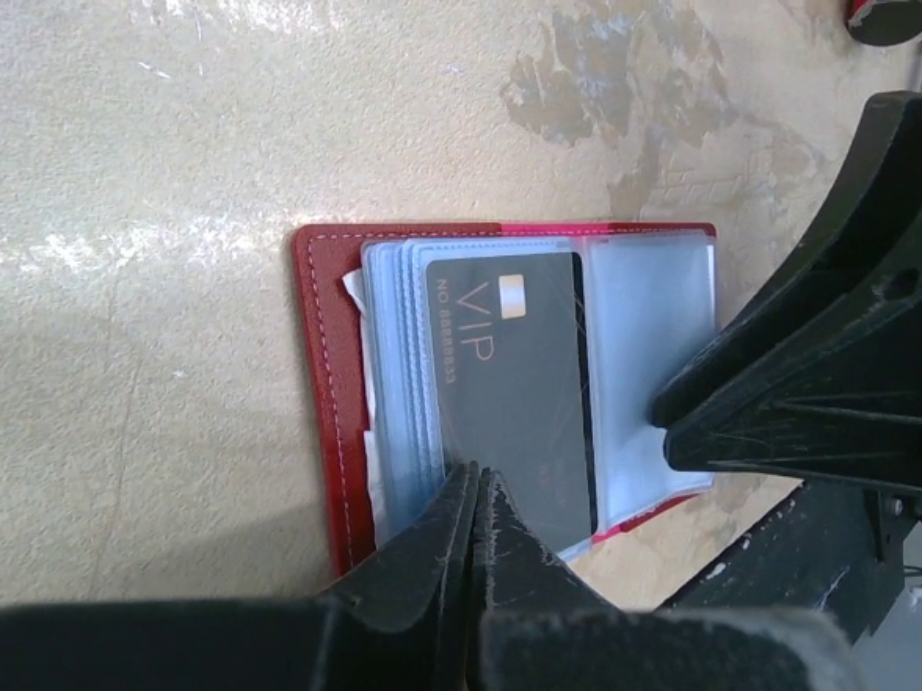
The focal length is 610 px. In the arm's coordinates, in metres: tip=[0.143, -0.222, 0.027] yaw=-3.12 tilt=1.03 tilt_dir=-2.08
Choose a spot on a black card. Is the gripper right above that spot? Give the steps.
Black card: at (507, 314)
Spot straight below the gripper: (436, 472)
Gap right in the image ≈ 0.011 m
Gap up in the image ≈ 0.042 m
Image right, in the arm's axes = (cos(yaw), sin(yaw)) = (cos(-3.12), sin(-3.12)) = (-1.000, -0.022)
Image up, in the arm's axes = (-sin(yaw), cos(yaw)) = (0.022, -1.000)
Move = gap right · image right + gap up · image up = 0.011 · (-1.000, -0.022) + 0.042 · (0.022, -1.000) = (-0.010, -0.042) m
Target = tip + move = (0.143, -0.222) + (-0.010, -0.042) = (0.133, -0.264) m
Length of the move = √((-0.010)² + (-0.042)²) = 0.043 m
Lined up (within 0.02 m)? 0.043 ≥ 0.02, so no
